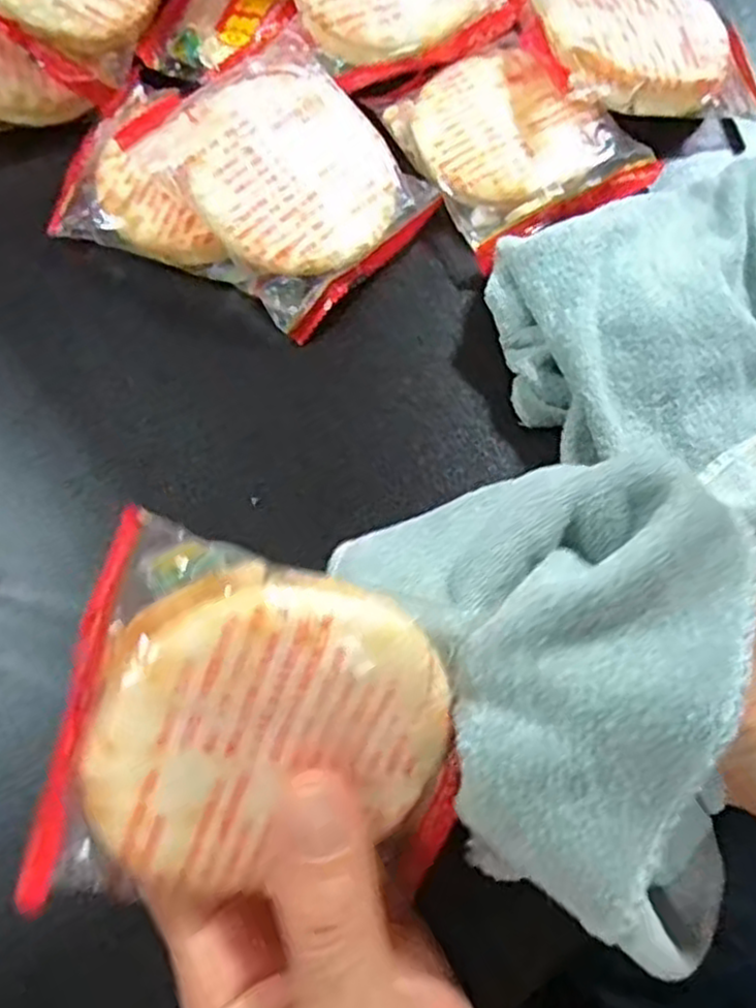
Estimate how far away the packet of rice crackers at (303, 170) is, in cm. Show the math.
Edges: (194, 92), (364, 279)
Actual size ≈ 9.9 cm
Size in pixels = √((364 - 194)² + (279 - 92)²) = 253 px
Focal length ≈ 770 px
Distance from the camera = focal length · actual size / size in pixels = 770 · 9.9 / 253 = 30.1 cm
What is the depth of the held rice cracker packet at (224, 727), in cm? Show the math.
Edges: (41, 791), (458, 791)
Actual size ≈ 9.2 cm
Size in pixels = 458 - 41 = 417 px
Distance from the camera = focal length · actual size / size in pixels = 770 · 9.2 / 417 = 17.0 cm
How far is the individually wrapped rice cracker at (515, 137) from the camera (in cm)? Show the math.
Edges: (469, 247), (650, 148)
Actual size ≈ 8.6 cm
Size in pixels = √((650 - 469)² + (247 - 148)²) = 206 px
Distance from the camera = focal length · actual size / size in pixels = 770 · 8.6 / 206 = 32.1 cm
